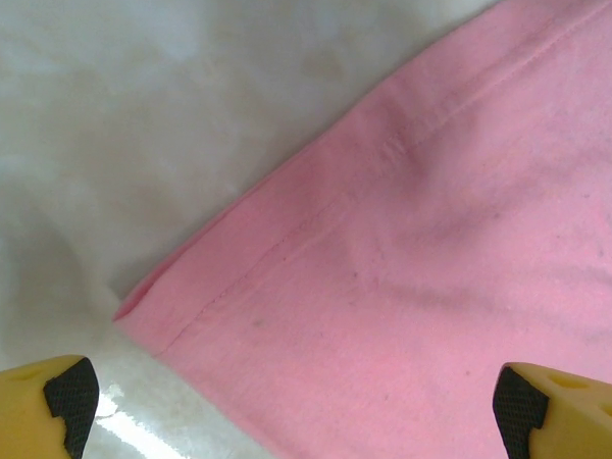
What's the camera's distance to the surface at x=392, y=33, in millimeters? 129 millimeters
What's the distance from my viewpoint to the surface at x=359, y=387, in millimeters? 142 millimeters
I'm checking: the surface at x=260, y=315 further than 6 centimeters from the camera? yes
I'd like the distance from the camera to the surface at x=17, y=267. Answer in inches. 3.8 inches
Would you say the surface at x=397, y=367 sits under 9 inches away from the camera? yes
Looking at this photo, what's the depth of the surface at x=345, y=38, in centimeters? 12.3 centimeters
